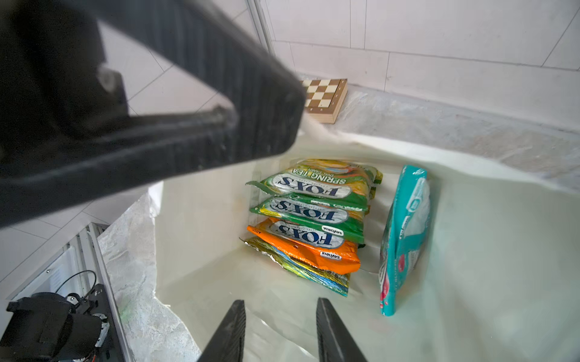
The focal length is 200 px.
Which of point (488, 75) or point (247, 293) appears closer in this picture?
point (247, 293)

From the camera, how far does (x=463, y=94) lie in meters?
0.404

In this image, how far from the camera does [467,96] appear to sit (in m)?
0.401

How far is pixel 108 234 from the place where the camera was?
53.5 cm

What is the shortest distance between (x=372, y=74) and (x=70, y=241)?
904 millimetres

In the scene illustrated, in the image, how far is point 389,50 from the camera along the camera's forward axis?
444mm

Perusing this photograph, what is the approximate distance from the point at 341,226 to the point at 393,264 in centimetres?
5.8

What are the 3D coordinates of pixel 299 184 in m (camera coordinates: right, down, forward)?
(0.024, -0.012, 0.251)

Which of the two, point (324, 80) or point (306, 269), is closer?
point (306, 269)

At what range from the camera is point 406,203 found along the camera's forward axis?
0.597ft

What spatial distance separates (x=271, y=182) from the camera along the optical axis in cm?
26.2

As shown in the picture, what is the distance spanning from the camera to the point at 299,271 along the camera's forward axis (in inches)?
9.23

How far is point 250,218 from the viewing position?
263 mm

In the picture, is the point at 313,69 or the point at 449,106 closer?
the point at 449,106

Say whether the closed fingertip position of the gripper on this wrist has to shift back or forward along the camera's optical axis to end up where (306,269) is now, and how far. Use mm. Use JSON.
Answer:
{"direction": "forward", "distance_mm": 138}

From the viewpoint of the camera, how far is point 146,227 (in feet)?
1.650

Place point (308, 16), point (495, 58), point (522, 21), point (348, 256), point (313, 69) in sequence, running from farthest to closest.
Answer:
point (313, 69) > point (308, 16) > point (495, 58) > point (522, 21) > point (348, 256)

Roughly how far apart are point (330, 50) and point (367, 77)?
12.2cm

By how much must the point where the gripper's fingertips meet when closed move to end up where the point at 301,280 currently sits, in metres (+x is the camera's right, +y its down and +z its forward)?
(0.026, 0.044, 0.145)

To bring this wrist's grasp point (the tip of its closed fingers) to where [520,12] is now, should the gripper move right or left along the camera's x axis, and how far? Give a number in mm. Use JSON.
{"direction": "right", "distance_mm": 346}

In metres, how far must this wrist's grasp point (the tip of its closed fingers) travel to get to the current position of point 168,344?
0.362

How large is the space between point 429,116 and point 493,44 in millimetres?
122

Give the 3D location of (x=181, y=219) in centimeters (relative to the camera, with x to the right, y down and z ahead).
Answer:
(-8.5, 2.0, 17.7)

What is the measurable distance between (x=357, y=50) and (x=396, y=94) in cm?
13.8

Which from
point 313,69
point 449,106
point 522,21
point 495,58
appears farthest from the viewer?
point 313,69

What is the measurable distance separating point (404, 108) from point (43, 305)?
2.391 feet

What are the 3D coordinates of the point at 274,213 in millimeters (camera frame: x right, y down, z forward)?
(-6, 21, 246)
